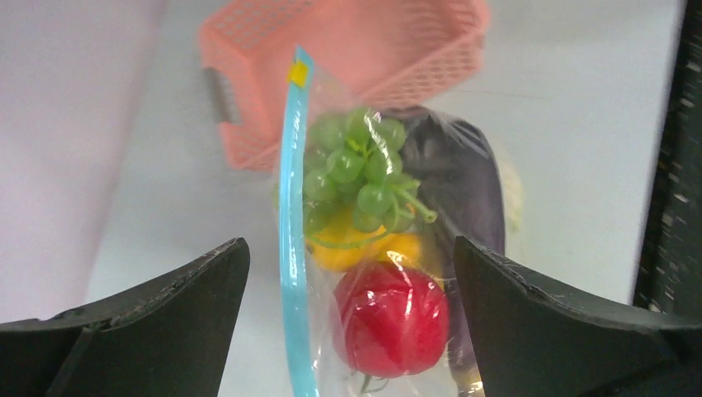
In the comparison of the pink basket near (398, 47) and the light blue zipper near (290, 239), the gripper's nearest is the light blue zipper.
